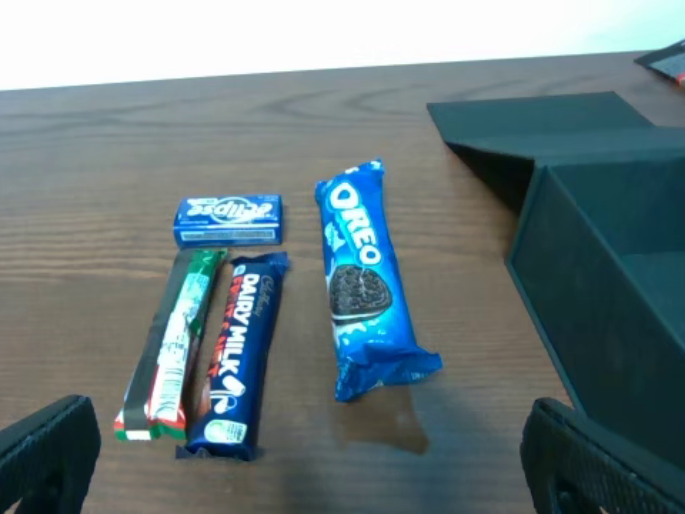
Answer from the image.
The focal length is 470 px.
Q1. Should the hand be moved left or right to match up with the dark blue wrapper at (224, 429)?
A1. left

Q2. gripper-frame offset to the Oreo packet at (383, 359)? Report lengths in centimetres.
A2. 3.8 cm to the right, 7.4 cm down, 11.4 cm forward

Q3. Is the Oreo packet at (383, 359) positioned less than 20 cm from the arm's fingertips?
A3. yes

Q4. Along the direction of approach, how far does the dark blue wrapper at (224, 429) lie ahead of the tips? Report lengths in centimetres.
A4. around 9.4 cm

